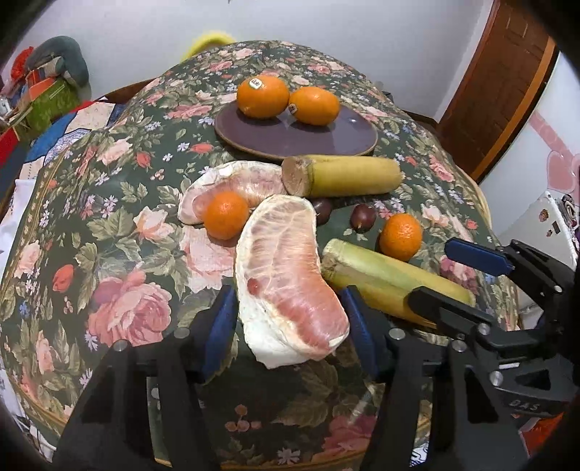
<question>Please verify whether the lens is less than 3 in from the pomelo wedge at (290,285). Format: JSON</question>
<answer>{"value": false}</answer>
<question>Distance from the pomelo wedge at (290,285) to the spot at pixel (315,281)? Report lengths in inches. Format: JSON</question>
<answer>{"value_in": 0.5}</answer>
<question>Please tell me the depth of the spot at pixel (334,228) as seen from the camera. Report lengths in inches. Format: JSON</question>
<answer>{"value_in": 6.8}</answer>
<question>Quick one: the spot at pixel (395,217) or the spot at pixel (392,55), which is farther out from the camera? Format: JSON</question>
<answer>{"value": "spot at pixel (392,55)"}</answer>
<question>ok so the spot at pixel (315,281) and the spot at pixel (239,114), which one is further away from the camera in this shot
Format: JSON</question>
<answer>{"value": "spot at pixel (239,114)"}</answer>
